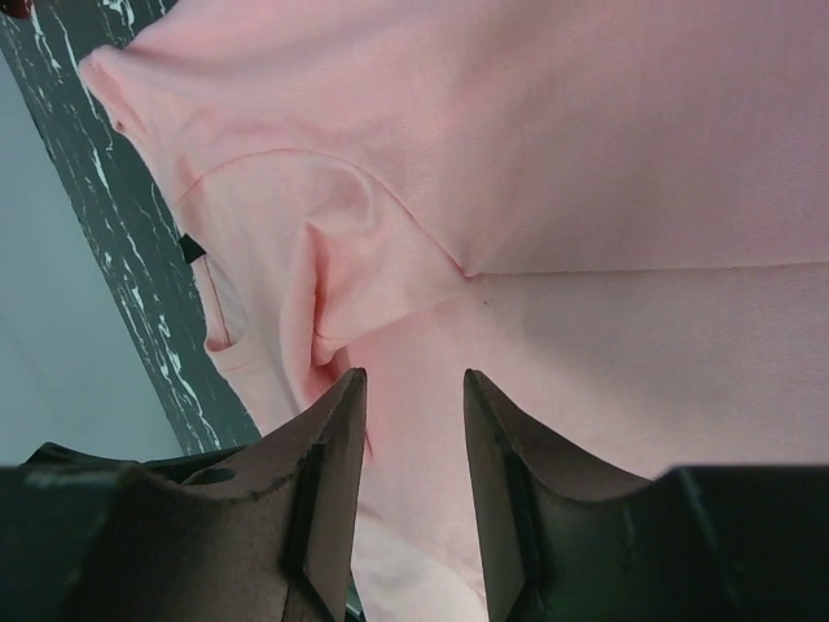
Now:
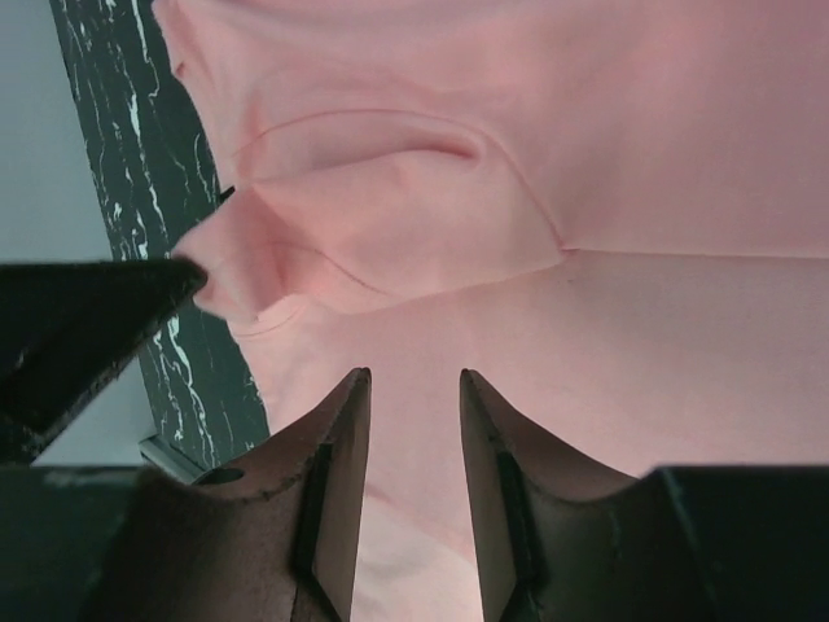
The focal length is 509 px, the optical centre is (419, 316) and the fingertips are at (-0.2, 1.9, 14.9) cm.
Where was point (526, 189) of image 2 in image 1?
[412, 220]
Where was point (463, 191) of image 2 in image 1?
[364, 224]
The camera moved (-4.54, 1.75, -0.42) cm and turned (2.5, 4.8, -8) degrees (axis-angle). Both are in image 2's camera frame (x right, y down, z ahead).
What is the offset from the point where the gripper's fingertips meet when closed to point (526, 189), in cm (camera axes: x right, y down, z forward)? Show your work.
Match in image 1: (412, 220)
Lens distortion: small
Without the rotation = (412, 220) rotated by (-2.5, -4.8, 8) degrees = (381, 239)
Shift in x = 381 − 526 = -145 px
Pixels from centre = 381 − 419 = -38 px
Depth = (focal length × move right − pixels from centre × move ahead) ÷ shift = (509 × (-4.54) − (-38) × (-0.42)) ÷ (-145) = (-2310.86 − 15.96) ÷ (-145) = -2326.82 ÷ (-145) = 16.0 cm
Right of the camera = (x − centre x) × depth ÷ focal length = (526 − 419) × 16.0 ÷ 509 = 3.4 cm
Down from the camera = (y − centre y) × depth ÷ focal length = (189 − 316) × 16.0 ÷ 509 = -4.0 cm
Offset = (right, down, depth) − fingertips = (3.4, -4.0, 16.0) − (-0.2, 1.9, 14.9) = (3.6, -5.9, 1.1) cm
Between the fingers? no
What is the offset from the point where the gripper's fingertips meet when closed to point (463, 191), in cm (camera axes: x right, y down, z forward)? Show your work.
Match in image 1: (364, 224)
Lens distortion: small
Without the rotation = (364, 224) rotated by (-2.5, -4.8, 8) degrees = (333, 236)
Shift in x = 333 − 463 = -130 px
Pixels from centre = 333 − 419 = -86 px
Depth = (focal length × move right − pixels from centre × move ahead) ÷ shift = (509 × (-4.54) − (-86) × (-0.42)) ÷ (-130) = (-2310.86 − 36.12) ÷ (-130) = -2346.98 ÷ (-130) = 18.1 cm
Right of the camera = (x − centre x) × depth ÷ focal length = (463 − 419) × 18.1 ÷ 509 = 1.6 cm
Down from the camera = (y − centre y) × depth ÷ focal length = (191 − 316) × 18.1 ÷ 509 = -4.4 cm
Offset = (right, down, depth) − fingertips = (1.6, -4.4, 18.1) − (-0.2, 1.9, 14.9) = (1.8, -6.3, 3.2) cm
Between the fingers? no
